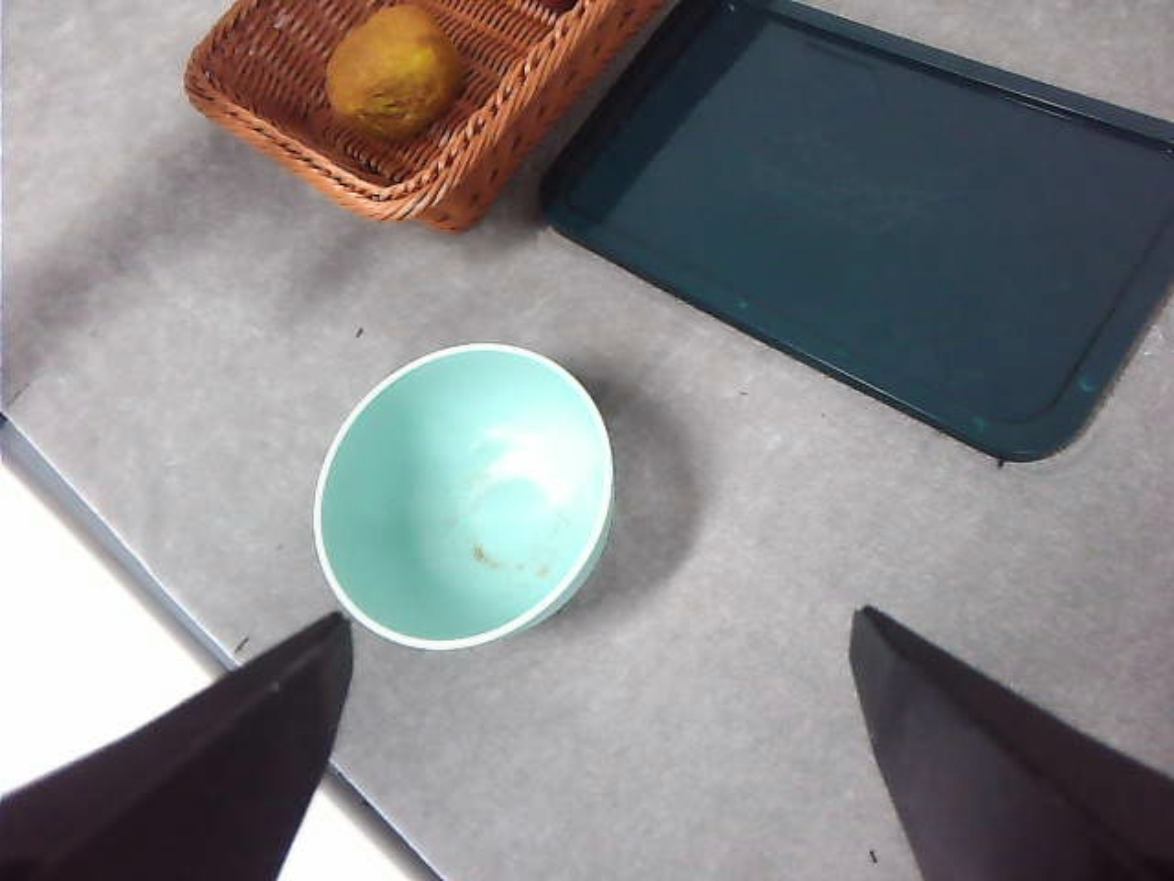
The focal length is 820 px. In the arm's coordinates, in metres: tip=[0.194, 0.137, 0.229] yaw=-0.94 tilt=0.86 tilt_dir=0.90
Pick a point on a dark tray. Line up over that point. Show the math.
Dark tray: at (879, 221)
Spot straight below the gripper: (763, 755)
Offset right in the image: about 0.069 m
Offset up in the image: about 0.220 m
Image right, in the arm's axes = (cos(yaw), sin(yaw)) = (cos(-0.94), sin(-0.94)) = (0.590, -0.808)
Image up, in the arm's axes = (-sin(yaw), cos(yaw)) = (0.808, 0.590)
Move = offset right * image right + offset up * image up = 0.069 * (0.590, -0.808) + 0.220 * (0.808, 0.590) = (0.218, 0.074) m
New position = tip + move = (0.194, 0.137) + (0.218, 0.074) = (0.412, 0.211) m
Length of the move = sqrt(0.218^2 + 0.074^2) = 0.230 m
Lined up before the move (within 0.02 m)? 0.230 >= 0.02, so no
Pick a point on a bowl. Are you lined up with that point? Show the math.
Bowl: at (466, 496)
Spot straight below the gripper: (763, 755)
Offset right in the image: about -0.119 m
Offset up in the image: about 0.107 m
Image right, in the arm's axes = (cos(yaw), sin(yaw)) = (cos(-0.94), sin(-0.94)) = (0.590, -0.808)
Image up, in the arm's axes = (-sin(yaw), cos(yaw)) = (0.808, 0.590)
Move = offset right * image right + offset up * image up = -0.119 * (0.590, -0.808) + 0.107 * (0.808, 0.590) = (0.016, 0.159) m
New position = tip + move = (0.194, 0.137) + (0.016, 0.159) = (0.210, 0.296) m
Length of the move = sqrt(0.016^2 + 0.159^2) = 0.160 m
Lined up (within 0.02 m)? 0.160 >= 0.02, so no
